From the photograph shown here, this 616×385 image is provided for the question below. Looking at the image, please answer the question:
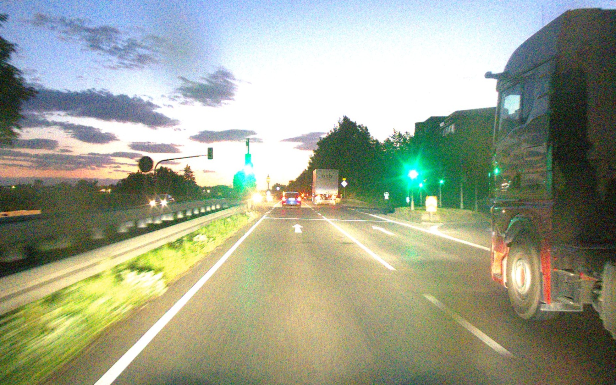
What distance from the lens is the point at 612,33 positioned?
5.88 metres

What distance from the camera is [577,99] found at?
611 centimetres

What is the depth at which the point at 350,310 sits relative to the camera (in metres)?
7.49

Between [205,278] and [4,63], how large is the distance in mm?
24832

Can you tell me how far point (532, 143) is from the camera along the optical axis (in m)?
7.22

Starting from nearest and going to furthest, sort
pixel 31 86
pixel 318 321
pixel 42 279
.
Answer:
pixel 42 279 < pixel 318 321 < pixel 31 86

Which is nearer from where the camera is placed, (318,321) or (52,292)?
(52,292)

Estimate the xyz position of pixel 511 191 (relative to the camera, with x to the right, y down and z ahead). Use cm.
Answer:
(276, -1, 779)

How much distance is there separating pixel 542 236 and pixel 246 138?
94.0ft

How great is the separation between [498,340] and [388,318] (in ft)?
4.65

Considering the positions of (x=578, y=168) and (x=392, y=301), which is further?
(x=392, y=301)

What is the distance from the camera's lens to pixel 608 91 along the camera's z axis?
5.82 metres

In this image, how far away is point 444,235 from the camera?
20.9 metres

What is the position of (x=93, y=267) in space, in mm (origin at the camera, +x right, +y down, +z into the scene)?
(-2688, 890, 7149)

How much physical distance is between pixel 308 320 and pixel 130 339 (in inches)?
82.1

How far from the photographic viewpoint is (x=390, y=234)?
2087 cm

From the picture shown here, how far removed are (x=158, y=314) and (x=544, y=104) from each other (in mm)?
5307

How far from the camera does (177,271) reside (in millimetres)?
9960

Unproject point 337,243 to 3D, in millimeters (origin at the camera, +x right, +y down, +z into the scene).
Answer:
(860, 1438, 16811)

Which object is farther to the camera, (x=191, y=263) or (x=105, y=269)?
(x=191, y=263)

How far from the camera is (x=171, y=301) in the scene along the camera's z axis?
25.6ft

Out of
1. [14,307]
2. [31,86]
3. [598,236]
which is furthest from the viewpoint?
[31,86]

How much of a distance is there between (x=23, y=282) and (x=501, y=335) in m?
4.89
